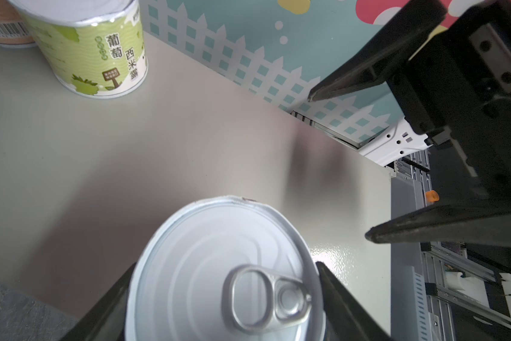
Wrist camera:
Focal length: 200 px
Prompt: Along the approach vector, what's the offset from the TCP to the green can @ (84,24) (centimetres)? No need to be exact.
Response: approximately 8 cm

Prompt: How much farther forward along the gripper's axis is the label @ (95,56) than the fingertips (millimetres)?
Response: approximately 89 mm

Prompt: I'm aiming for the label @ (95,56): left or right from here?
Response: left

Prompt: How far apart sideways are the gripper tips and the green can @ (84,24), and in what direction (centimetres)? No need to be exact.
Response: 8 cm left

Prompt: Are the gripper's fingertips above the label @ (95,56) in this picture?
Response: no

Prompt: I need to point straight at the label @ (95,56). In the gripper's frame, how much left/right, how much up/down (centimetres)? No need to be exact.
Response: 9 cm left, 8 cm up

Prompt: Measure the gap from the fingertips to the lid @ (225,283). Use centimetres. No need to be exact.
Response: approximately 2 cm

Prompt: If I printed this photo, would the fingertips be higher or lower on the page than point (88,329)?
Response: higher

